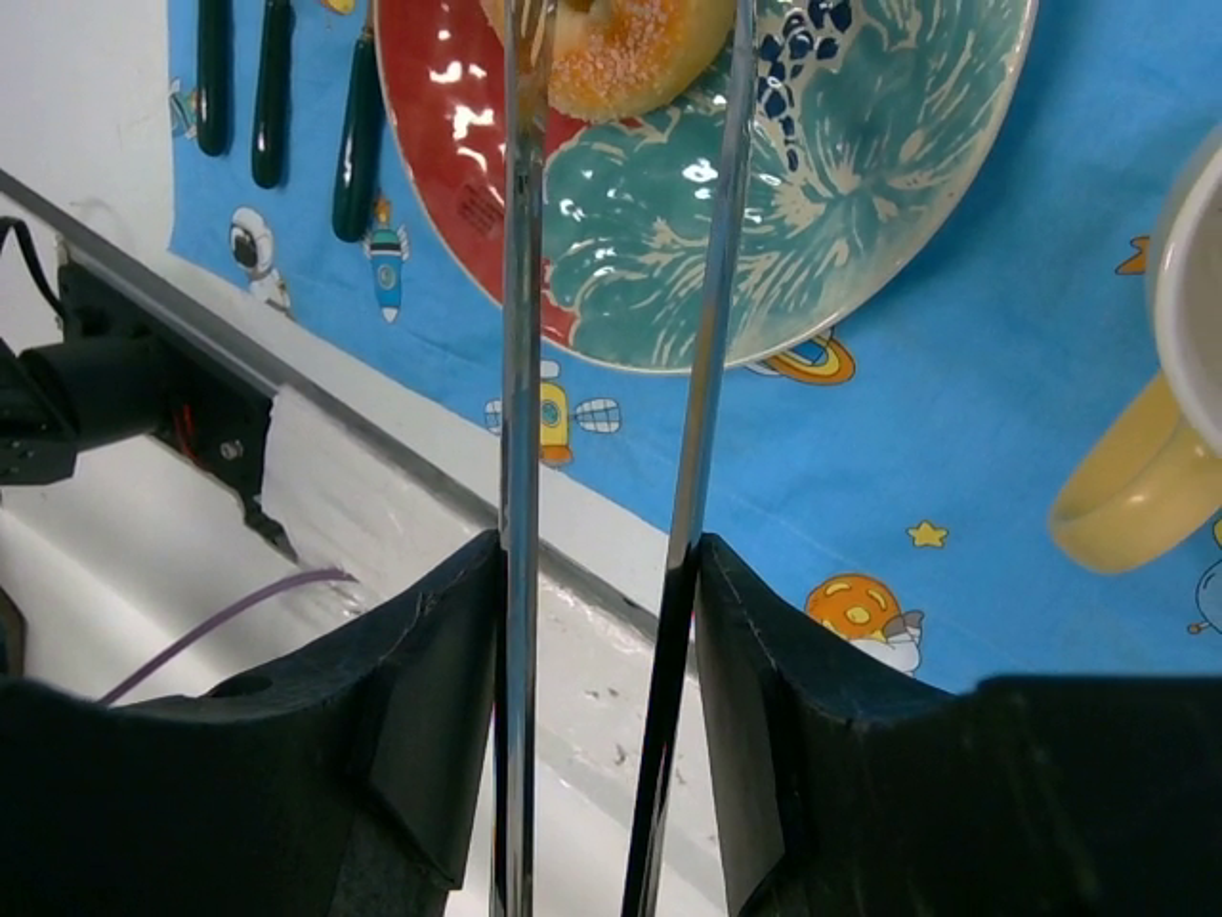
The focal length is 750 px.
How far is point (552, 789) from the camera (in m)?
0.41
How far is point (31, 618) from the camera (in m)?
0.78
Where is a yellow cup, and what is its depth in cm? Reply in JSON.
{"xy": [1146, 461], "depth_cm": 13.8}
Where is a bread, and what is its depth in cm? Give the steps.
Position in the image: (621, 46)
Edges: (552, 61), (711, 61)
Apparent span = 711 - 552 = 159 px
Actual span ≈ 4.7 cm
Distance = focal length · actual span / apparent span = 750 · 4.7 / 159 = 22.2 cm
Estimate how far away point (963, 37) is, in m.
0.19
